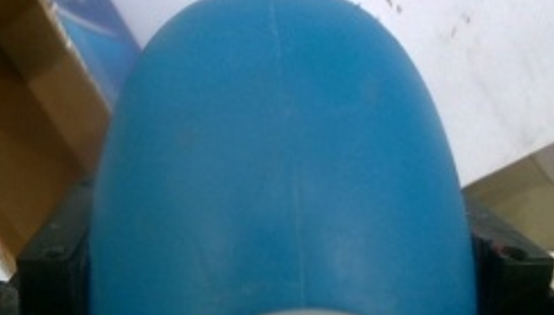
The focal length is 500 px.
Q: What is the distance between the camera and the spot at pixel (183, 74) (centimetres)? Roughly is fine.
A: 8
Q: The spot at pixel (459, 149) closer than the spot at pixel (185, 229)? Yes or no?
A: No
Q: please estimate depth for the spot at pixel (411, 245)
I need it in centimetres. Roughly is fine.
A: 7
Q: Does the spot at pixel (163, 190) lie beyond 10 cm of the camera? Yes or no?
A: No
